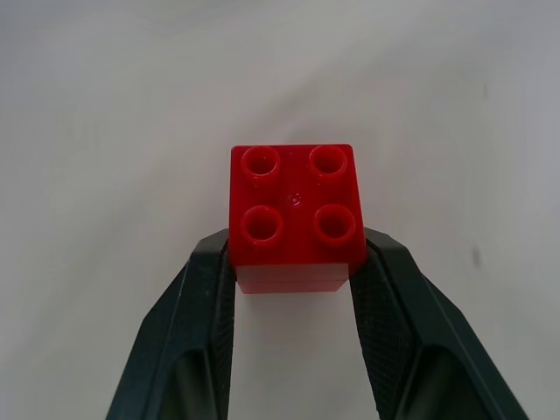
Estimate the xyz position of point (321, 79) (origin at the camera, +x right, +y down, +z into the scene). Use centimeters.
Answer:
(2.0, -5.6, 15.2)

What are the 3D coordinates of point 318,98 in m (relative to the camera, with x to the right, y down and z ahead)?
(0.018, -0.046, 0.148)

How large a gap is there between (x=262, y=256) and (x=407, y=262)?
0.031 meters

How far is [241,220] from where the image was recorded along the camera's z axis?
0.077 m

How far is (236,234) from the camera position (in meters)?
0.079

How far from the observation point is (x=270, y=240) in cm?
7.6

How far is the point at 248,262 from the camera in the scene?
77 mm

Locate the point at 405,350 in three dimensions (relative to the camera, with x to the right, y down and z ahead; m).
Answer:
(0.022, 0.025, 0.059)

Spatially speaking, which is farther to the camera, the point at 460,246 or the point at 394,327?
the point at 460,246

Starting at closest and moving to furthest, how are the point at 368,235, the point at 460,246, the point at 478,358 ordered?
the point at 478,358 → the point at 368,235 → the point at 460,246

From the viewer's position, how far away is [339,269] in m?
0.082

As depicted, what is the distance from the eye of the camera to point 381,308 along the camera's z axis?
6.9 cm

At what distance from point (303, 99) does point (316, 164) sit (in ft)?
0.233

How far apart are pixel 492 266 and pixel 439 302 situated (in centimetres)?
7.3

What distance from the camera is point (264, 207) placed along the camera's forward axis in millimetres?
78

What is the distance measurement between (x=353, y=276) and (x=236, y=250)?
0.104ft

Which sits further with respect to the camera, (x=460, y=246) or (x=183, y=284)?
(x=460, y=246)

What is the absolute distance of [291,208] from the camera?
0.082 m

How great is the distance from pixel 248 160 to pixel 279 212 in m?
0.015

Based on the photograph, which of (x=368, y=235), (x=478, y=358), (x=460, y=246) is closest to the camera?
(x=478, y=358)

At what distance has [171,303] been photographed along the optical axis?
65 millimetres

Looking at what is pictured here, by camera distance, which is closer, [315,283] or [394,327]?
[394,327]

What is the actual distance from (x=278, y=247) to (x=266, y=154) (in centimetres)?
2.3
